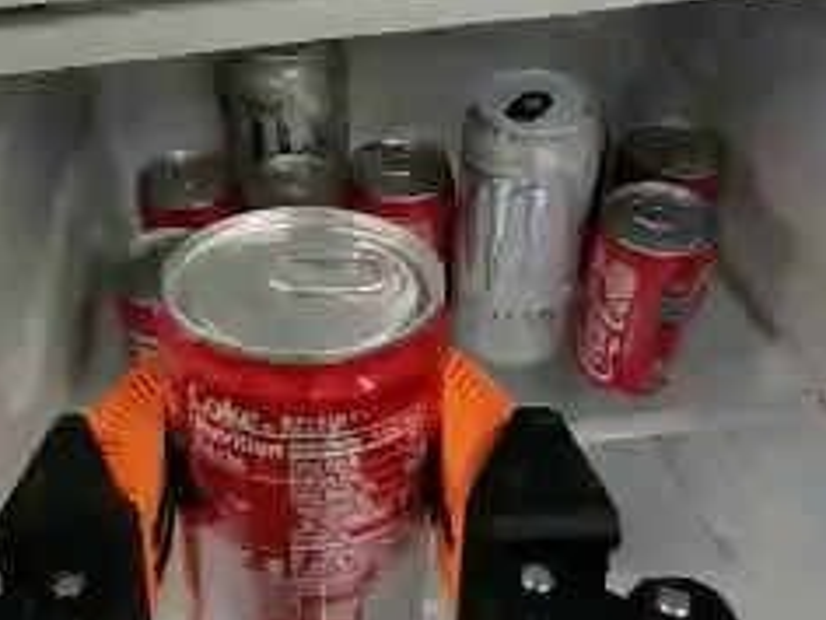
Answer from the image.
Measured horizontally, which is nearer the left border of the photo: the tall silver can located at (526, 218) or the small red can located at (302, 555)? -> the small red can
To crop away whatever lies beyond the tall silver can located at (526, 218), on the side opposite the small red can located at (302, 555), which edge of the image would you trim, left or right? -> right
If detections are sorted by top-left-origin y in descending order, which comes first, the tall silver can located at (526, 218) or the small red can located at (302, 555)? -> the small red can
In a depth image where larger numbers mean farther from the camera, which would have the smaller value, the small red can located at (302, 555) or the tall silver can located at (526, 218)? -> the small red can
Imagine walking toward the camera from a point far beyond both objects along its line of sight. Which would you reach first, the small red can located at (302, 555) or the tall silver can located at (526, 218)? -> the tall silver can
